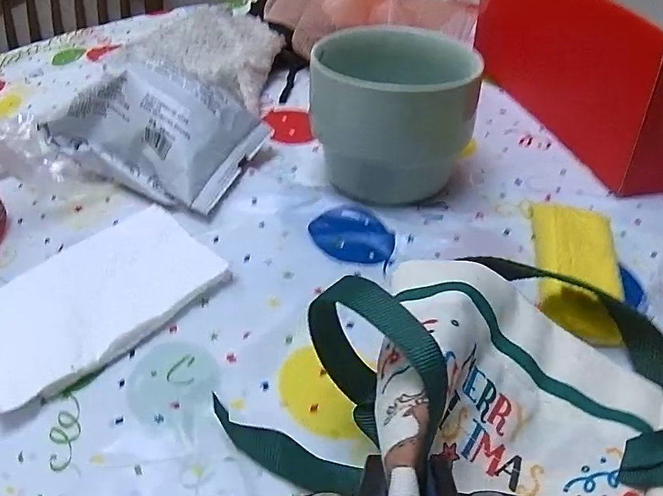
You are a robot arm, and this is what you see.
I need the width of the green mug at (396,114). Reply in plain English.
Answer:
Maybe 8.2 centimeters.
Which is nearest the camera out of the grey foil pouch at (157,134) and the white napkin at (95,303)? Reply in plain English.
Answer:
The white napkin is the nearer one.
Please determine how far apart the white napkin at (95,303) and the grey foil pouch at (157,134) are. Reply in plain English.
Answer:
Around 10.1 centimeters.
